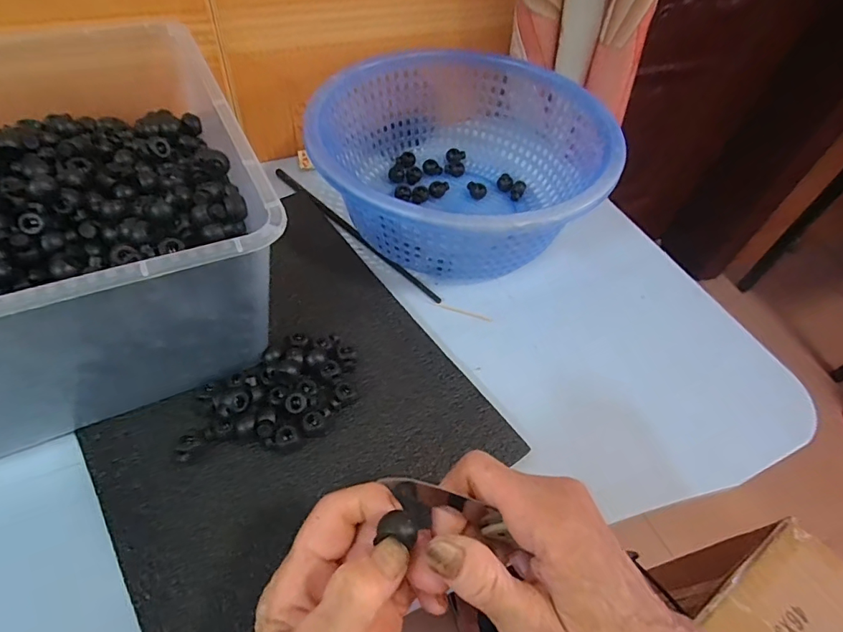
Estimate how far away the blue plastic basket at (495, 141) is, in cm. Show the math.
Opposite edges: (308, 156), (627, 156)
Actual span ≈ 31.0 cm
Span in the image = 627 - 308 = 319 px
Focal length ≈ 470 px
Depth = focal length · actual span / span in the image = 470 · 31.0 / 319 = 45.7 cm
